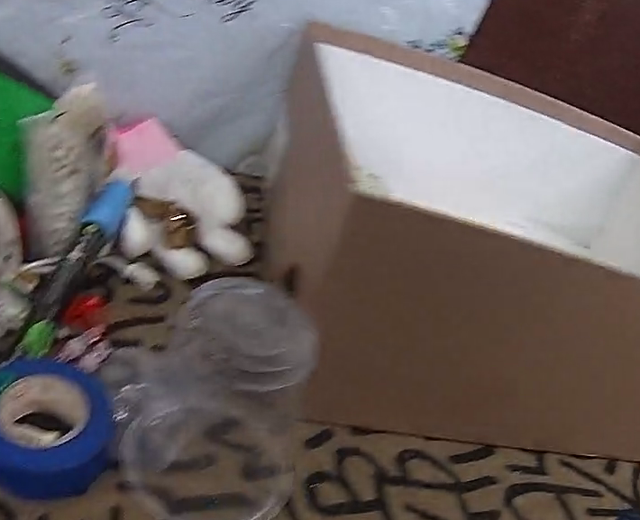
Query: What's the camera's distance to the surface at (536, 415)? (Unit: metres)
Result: 0.31 metres
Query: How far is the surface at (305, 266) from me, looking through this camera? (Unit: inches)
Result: 11 inches
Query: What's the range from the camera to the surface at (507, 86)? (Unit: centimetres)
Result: 48 centimetres
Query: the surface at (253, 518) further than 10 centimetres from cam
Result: yes
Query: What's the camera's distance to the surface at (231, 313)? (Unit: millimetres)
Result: 210 millimetres
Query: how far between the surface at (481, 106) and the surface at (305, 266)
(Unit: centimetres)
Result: 27 centimetres
